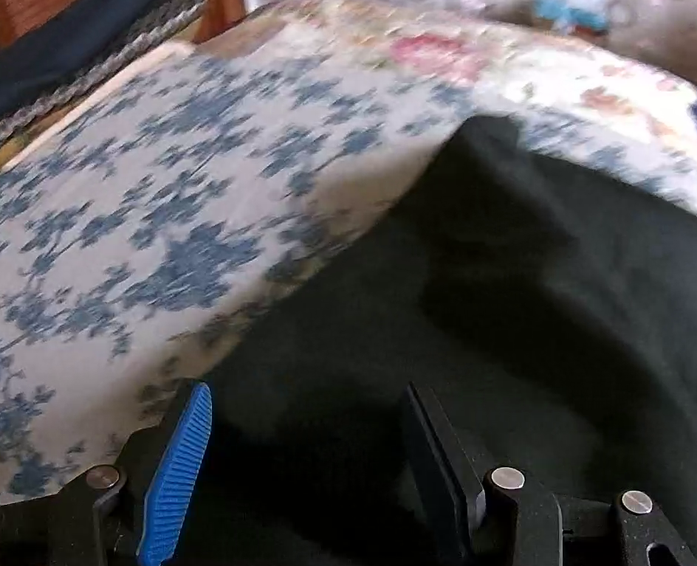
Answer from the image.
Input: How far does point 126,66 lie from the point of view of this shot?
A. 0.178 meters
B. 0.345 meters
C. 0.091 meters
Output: B
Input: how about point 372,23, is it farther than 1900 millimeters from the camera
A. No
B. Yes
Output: A
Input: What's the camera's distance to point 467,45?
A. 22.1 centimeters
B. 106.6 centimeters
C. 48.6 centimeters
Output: B
